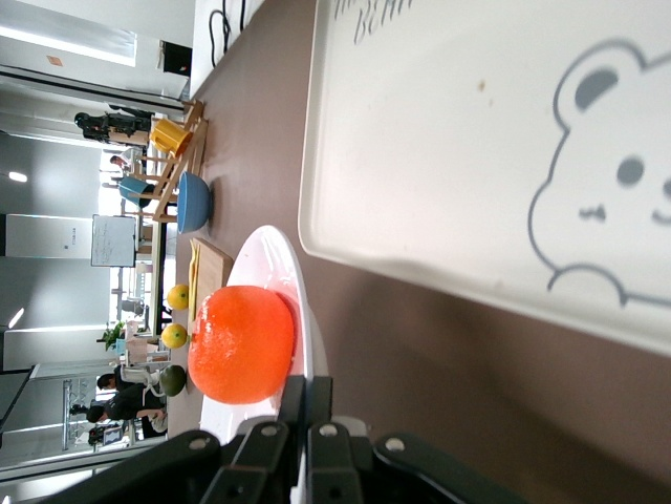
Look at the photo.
- How far away does pixel [480, 450] sit from the point where this was shot? Tell me briefly.
- From the lens, pixel [480, 450] is about 21.0 cm away.
- Give me the range from the camera to the orange located at [241, 344]. Tell me briefly.
- The distance from the camera to the orange located at [241, 344] is 22.2 cm.
- Pixel [517, 142] vs pixel [201, 98]: is the first one farther from the camera?
- no
- How far away does pixel [304, 135] sit from the point where this was shot? Tell me briefly.
- Pixel [304, 135] has a depth from the camera of 39.7 cm.
